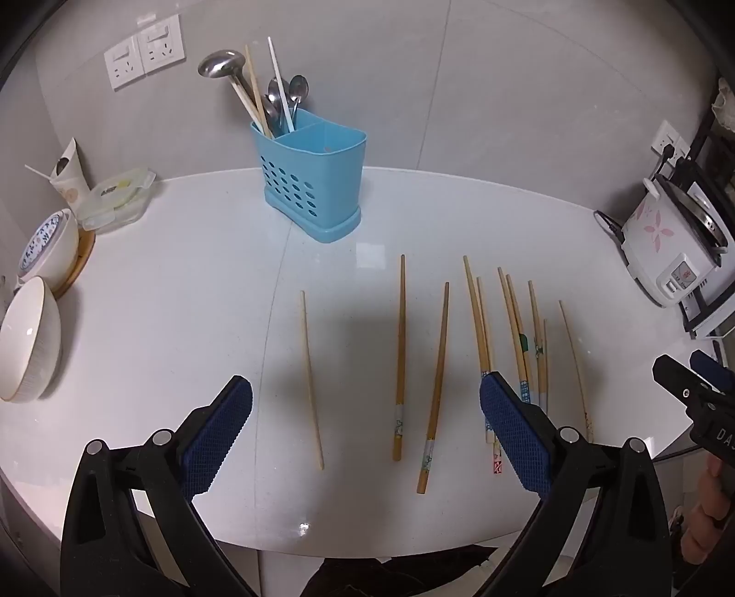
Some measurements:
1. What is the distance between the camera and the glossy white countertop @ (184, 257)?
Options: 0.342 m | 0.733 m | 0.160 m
0.342 m
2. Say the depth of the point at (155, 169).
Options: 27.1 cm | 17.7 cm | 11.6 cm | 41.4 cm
41.4 cm
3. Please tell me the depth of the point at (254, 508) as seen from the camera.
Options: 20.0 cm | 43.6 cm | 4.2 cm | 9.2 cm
20.0 cm
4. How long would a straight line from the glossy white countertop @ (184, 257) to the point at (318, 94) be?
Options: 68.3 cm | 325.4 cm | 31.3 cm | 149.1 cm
31.3 cm
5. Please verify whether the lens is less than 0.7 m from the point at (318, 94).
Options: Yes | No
Yes
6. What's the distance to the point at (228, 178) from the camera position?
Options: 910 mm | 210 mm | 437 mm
437 mm
